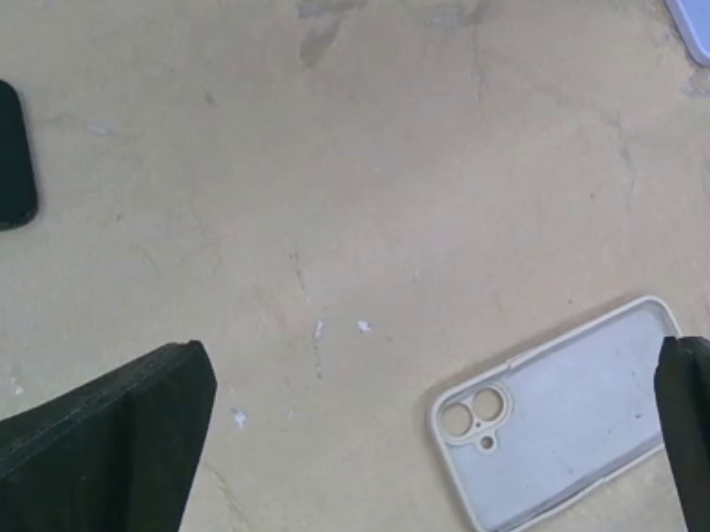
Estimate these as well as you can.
From this vantage point, how far off is pixel <147, 201> in mm?
Answer:
381mm, roughly.
Please tell me whether pixel <441, 8> or pixel <37, 297> is farther from the camera.
Answer:
The more distant is pixel <441, 8>.
does pixel <377, 203> sit further than 770mm away from the lens
Write 1 for yes and 0 for no.
Answer:
0
